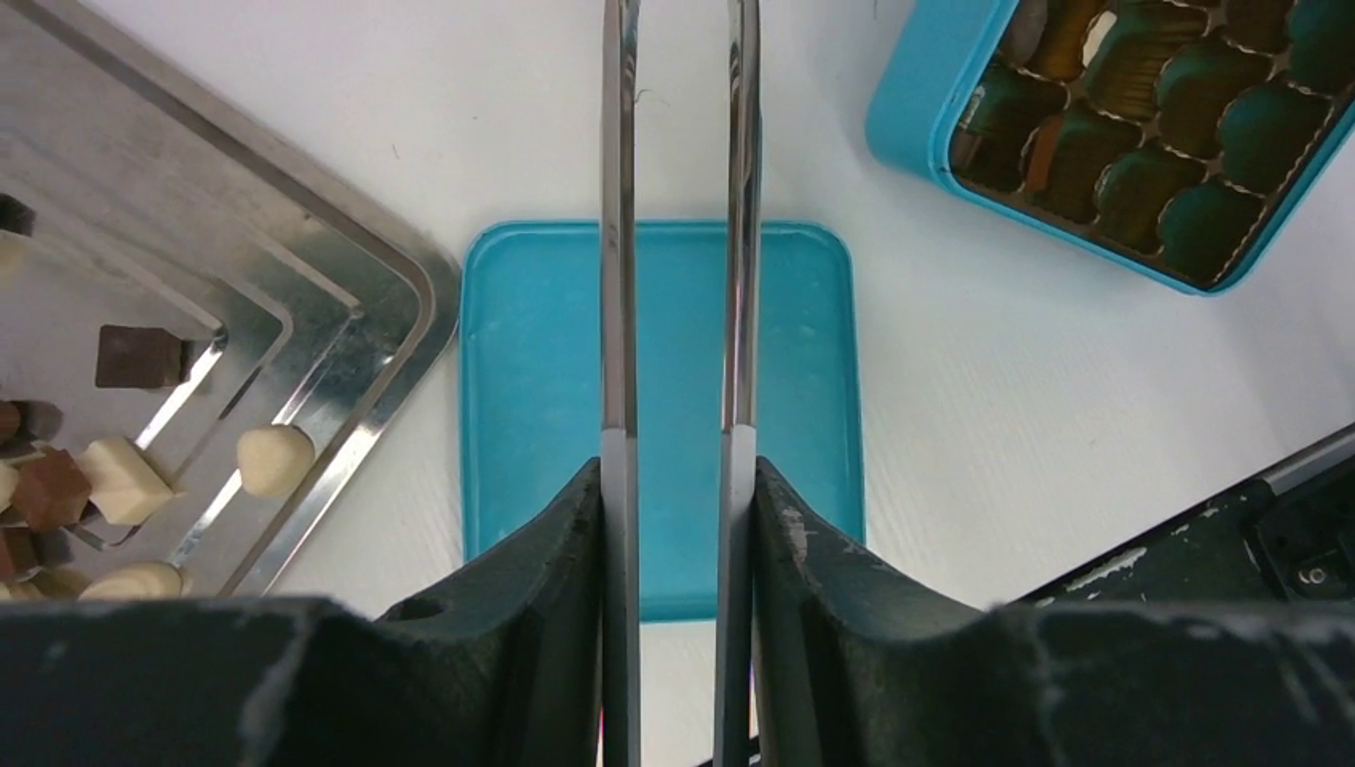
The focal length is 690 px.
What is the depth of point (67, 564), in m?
0.302
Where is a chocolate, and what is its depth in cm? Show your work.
Position in the image: (138, 350)
Opposite edges: (138, 387), (140, 328)
Size in the image = √((140 − 138)² + (387 − 328)²) = 59 px
Real size ≈ 2.5 cm
Depth = focal length × real size / size in the image = 690 × 2.5 / 59 = 29.2 cm
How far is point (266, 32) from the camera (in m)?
0.331
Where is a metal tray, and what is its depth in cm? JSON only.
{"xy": [205, 238], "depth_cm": 32.0}
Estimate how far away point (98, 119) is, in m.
0.320
